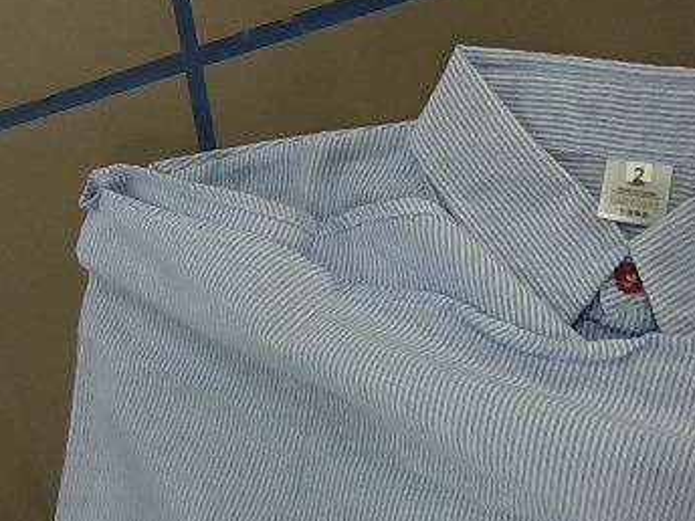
Estimate how far from the lens pixel (263, 87) is. Report lengths in cm. Reply in plain English. I'd say 42.5 cm.
Depth reading at pixel (326, 427) in cm? Reply in plain English. Somewhere near 41.5 cm.
If you stretched a string from pixel (390, 170) straight to pixel (326, 427), how long would it be in cm? Reply in plain English. Around 11.8 cm, point to point.
depth from camera for pixel (390, 170)
Report lengths in cm. Reply in plain English. It's about 38.4 cm away.
What is the range offset of pixel (138, 431) behind pixel (597, 435) in cm? Reply in plain English. Looks like 10.2 cm.
Judging from the image, how far is pixel (366, 398) from pixel (597, 435) in cm? Reply in plain English. About 9.3 cm apart.
How far off is pixel (366, 398) from whoever took this picture in cm? Reply in plain English. It's about 38.2 cm away.
Is it more than 30 cm from the camera to pixel (334, 249)? (yes/no) yes
